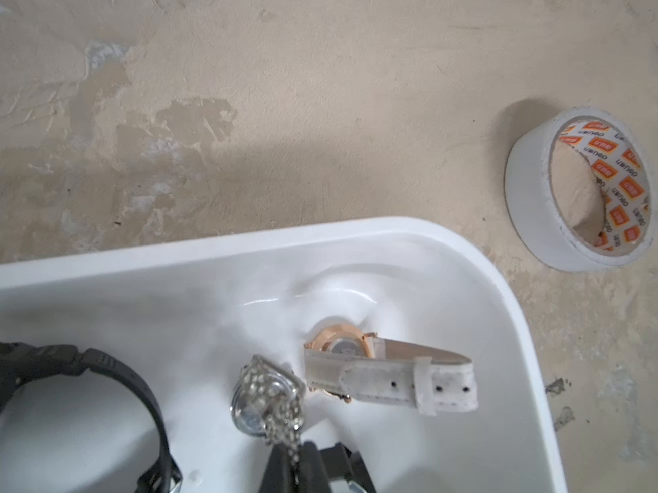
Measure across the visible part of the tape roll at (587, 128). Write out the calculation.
Physical size ≈ 8.4 cm
Edge pixels: (547, 122), (614, 266)
Size in pixels = √((614 − 547)² + (266 − 122)²) = 159 px
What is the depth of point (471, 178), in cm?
19.7
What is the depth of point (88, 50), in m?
0.153
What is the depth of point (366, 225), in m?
0.106
